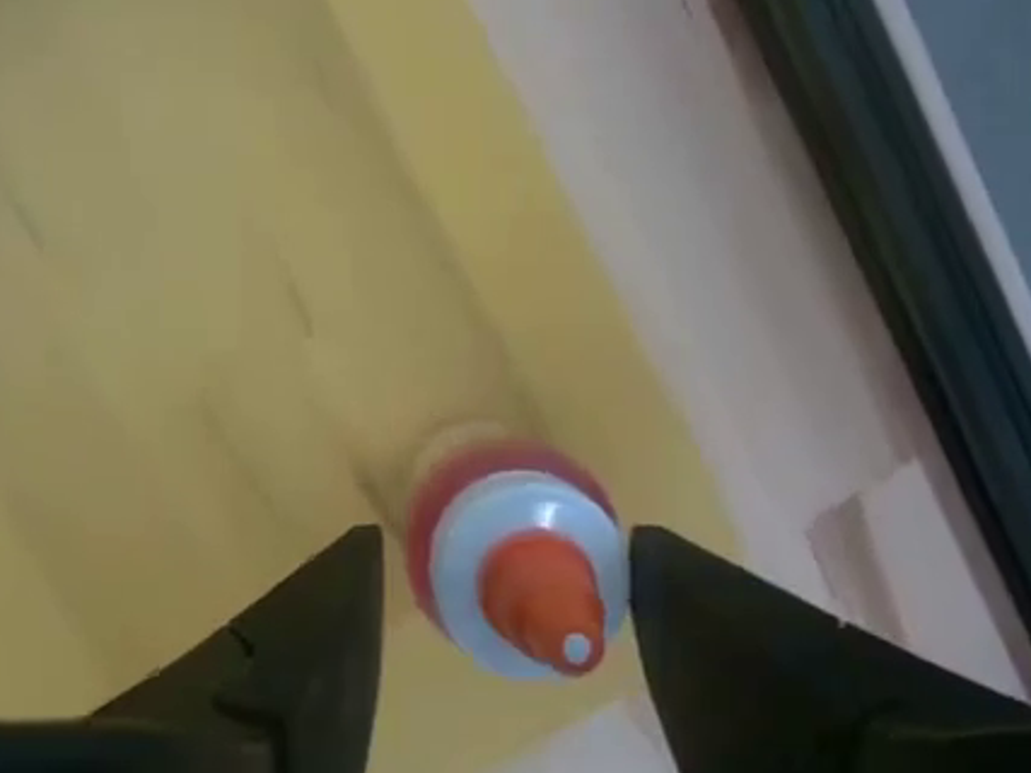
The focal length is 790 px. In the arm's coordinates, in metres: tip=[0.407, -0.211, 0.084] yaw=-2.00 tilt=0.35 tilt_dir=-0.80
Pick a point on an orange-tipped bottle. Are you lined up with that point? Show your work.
Orange-tipped bottle: at (517, 573)
Going straight down, the gripper lands at: (509, 552)
Offset right in the image ≈ 0.000 m
Offset up in the image ≈ -0.001 m
Image right, in the arm's axes = (cos(yaw), sin(yaw)) = (cos(-2.00), sin(-2.00)) = (-0.416, -0.909)
Image up, in the arm's axes = (-sin(yaw), cos(yaw)) = (0.909, -0.416)
Move = offset right · image right + offset up · image up = 0.000 · (-0.416, -0.909) + (-0.001) · (0.909, -0.416) = (-0.001, 0.000) m
Goal = tip + move = (0.407, -0.211) + (-0.001, 0.000) = (0.406, -0.211) m
Length of the move = √((-0.001)² + 0.000²) = 0.001 m
Lined up (within 0.02 m)? 0.001 < 0.02, so yes
